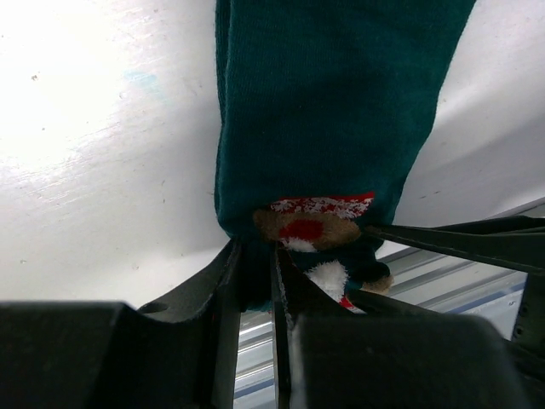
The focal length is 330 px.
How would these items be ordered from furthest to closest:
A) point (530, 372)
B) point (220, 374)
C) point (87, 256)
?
point (87, 256) → point (530, 372) → point (220, 374)

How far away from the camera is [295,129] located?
110mm

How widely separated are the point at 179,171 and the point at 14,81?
0.056 metres

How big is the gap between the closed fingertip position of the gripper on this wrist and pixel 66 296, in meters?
0.091

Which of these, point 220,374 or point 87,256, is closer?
point 220,374

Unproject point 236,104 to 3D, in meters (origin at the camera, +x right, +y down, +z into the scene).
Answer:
(-0.011, -0.031, 0.102)

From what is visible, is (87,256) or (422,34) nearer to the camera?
(422,34)

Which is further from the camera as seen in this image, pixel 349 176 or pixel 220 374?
pixel 349 176

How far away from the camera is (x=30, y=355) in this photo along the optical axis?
0.103ft

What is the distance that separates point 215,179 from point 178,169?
16mm

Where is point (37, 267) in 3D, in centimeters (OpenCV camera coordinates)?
(-9.8, 2.5, 13.8)

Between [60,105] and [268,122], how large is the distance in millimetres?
67

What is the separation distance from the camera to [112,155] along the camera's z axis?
0.389ft

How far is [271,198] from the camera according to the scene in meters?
0.124

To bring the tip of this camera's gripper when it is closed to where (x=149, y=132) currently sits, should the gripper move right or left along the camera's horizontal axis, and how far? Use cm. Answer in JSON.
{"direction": "left", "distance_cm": 3.7}

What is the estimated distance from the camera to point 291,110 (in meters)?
0.106

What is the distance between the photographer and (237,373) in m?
0.215

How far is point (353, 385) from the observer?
30 millimetres

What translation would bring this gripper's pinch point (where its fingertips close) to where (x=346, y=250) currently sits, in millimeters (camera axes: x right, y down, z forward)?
(41, 3, 5)

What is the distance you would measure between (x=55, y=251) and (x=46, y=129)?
54 mm

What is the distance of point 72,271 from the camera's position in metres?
0.144

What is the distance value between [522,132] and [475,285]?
11.2 centimetres

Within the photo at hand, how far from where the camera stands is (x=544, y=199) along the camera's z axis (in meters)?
0.190

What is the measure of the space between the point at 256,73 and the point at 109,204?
77mm

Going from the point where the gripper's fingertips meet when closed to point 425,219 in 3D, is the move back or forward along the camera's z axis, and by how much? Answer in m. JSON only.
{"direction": "forward", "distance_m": 0.026}

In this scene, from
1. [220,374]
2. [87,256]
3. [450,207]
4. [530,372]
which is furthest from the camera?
[450,207]

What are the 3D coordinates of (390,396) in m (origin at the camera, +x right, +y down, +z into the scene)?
(0.011, 0.017, 0.029)
